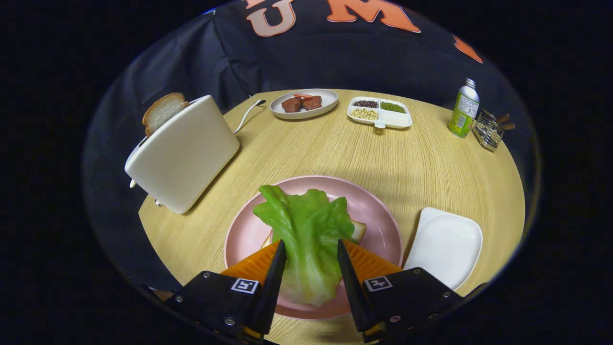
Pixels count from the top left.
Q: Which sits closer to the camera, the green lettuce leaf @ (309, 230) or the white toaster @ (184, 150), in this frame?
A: The green lettuce leaf
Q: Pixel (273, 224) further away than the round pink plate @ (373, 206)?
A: No
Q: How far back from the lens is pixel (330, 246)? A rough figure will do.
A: 13 cm
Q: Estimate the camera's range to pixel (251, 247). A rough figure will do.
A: 17 cm
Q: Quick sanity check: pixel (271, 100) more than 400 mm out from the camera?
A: Yes
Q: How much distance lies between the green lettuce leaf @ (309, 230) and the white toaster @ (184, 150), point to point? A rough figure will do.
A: 24 cm
